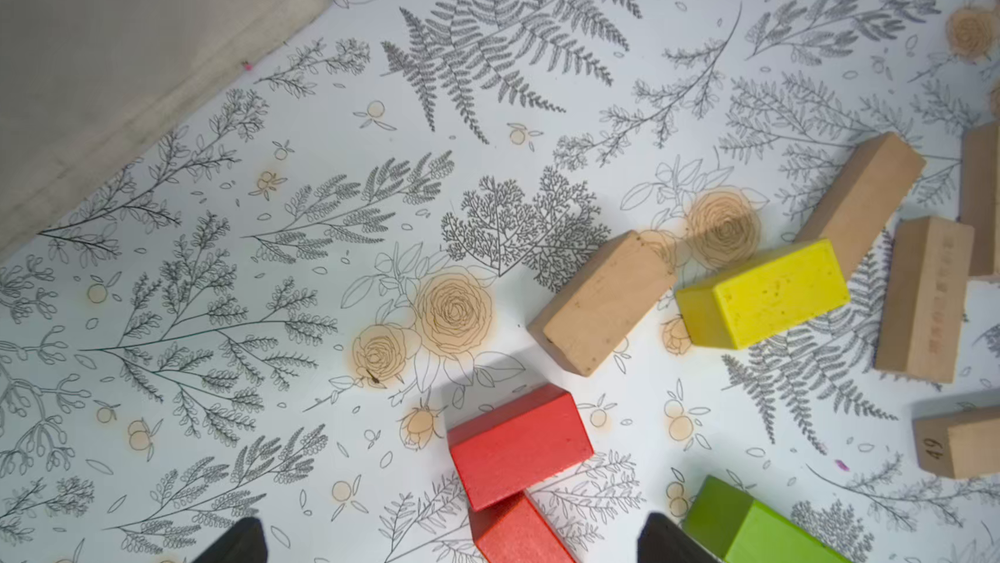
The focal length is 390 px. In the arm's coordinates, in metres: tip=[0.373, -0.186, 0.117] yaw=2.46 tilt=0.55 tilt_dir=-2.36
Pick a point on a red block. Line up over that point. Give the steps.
Red block: pixel (516, 445)
Where the gripper would land: (433, 435)
Gap right in the picture ≈ 0.036 m
Gap up in the picture ≈ 0.001 m
Picture right, in the arm's axes = (cos(yaw), sin(yaw)) = (cos(2.46), sin(2.46)) = (-0.777, 0.630)
Picture up, in the arm's axes = (-sin(yaw), cos(yaw)) = (-0.630, -0.777)
Move = gap right × picture right + gap up × picture up = 0.036 × (-0.777, 0.630) + 0.001 × (-0.630, -0.777) = (-0.029, 0.022) m
Goal = tip + move = (0.373, -0.186) + (-0.029, 0.022) = (0.344, -0.164) m
Distance to move = √((-0.029)² + 0.022²) = 0.036 m
Lined up before moving (within 0.02 m)? 0.036 ≥ 0.02, so no
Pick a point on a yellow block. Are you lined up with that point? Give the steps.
Yellow block: pixel (787, 285)
Where the gripper would land: (433, 435)
Gap right in the picture ≈ 0.159 m
Gap up in the picture ≈ 0.066 m
Picture right, in the arm's axes = (cos(yaw), sin(yaw)) = (cos(2.46), sin(2.46)) = (-0.777, 0.630)
Picture up, in the arm's axes = (-sin(yaw), cos(yaw)) = (-0.630, -0.777)
Move = gap right × picture right + gap up × picture up = 0.159 × (-0.777, 0.630) + 0.066 × (-0.630, -0.777) = (-0.165, 0.049) m
Goal = tip + move = (0.373, -0.186) + (-0.165, 0.049) = (0.208, -0.137) m
Distance to move = √((-0.165)² + 0.049²) = 0.172 m
Lined up (within 0.02 m)? 0.172 ≥ 0.02, so no
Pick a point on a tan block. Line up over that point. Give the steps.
Tan block: pixel (869, 190)
Where the gripper would land: (433, 435)
Gap right in the picture ≈ 0.218 m
Gap up in the picture ≈ 0.112 m
Picture right, in the arm's axes = (cos(yaw), sin(yaw)) = (cos(2.46), sin(2.46)) = (-0.777, 0.630)
Picture up, in the arm's axes = (-sin(yaw), cos(yaw)) = (-0.630, -0.777)
Move = gap right × picture right + gap up × picture up = 0.218 × (-0.777, 0.630) + 0.112 × (-0.630, -0.777) = (-0.240, 0.050) m
Goal = tip + move = (0.373, -0.186) + (-0.240, 0.050) = (0.133, -0.136) m
Distance to move = √((-0.240)² + 0.050²) = 0.245 m
Lined up before moving (within 0.02 m)? 0.245 ≥ 0.02, so no
